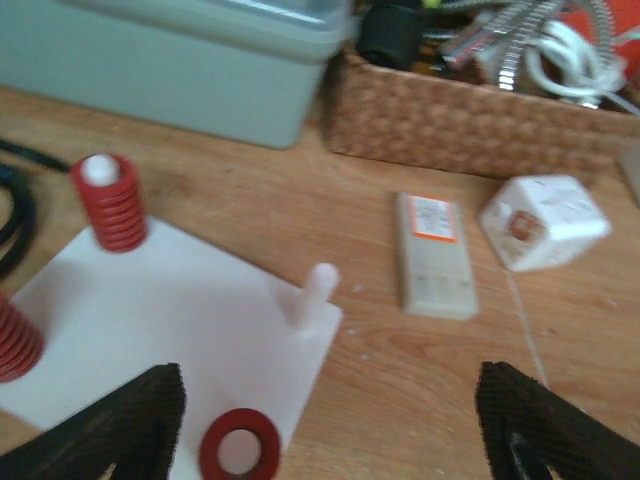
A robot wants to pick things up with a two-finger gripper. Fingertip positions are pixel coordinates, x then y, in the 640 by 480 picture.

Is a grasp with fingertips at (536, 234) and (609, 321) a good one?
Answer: No

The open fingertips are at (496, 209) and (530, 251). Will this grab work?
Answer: No

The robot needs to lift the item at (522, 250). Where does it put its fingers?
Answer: [[495, 188], [583, 264]]

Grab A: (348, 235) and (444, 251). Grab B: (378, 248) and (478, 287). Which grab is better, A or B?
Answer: B

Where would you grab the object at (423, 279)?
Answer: [[380, 225], [476, 285]]

